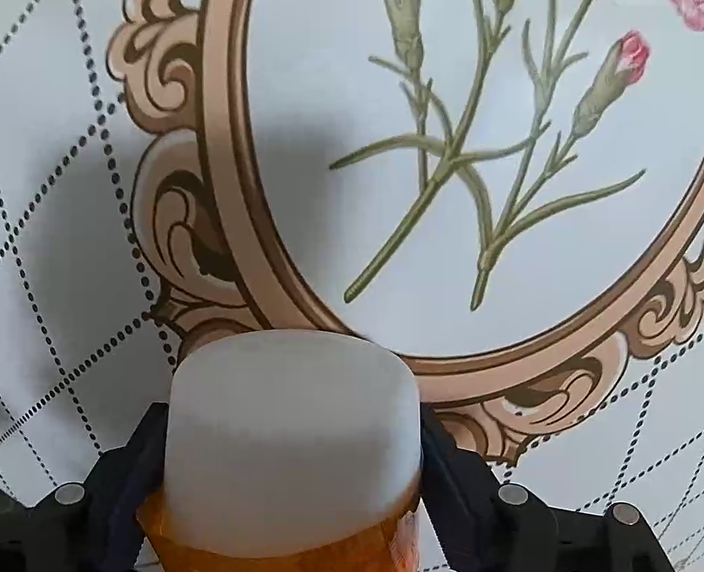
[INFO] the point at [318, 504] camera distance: 7.7 centimeters.
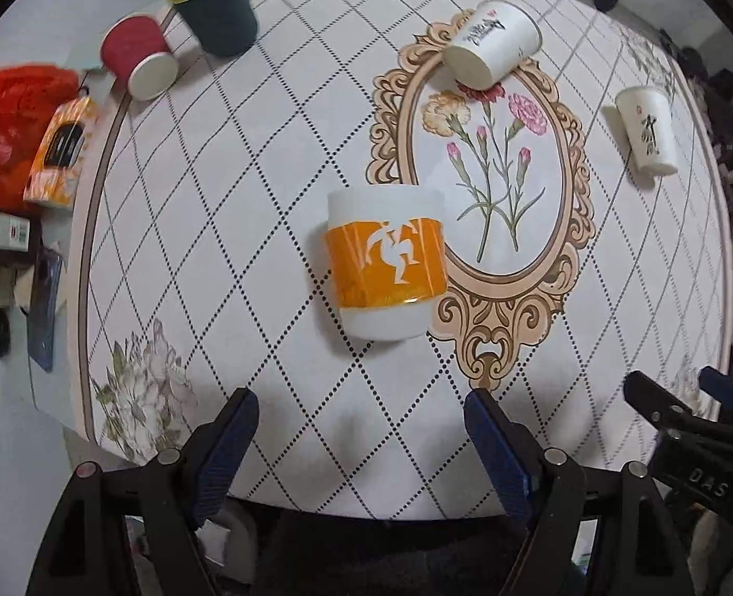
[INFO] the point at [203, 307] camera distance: 25.2 centimeters.
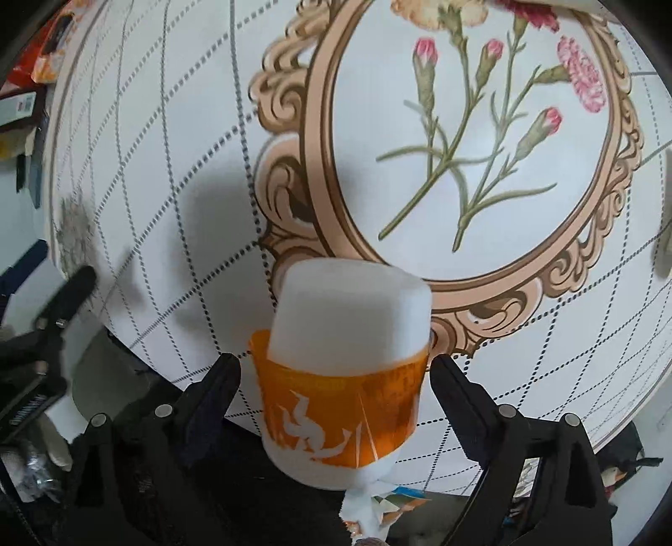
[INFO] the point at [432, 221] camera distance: 8.0 centimeters.
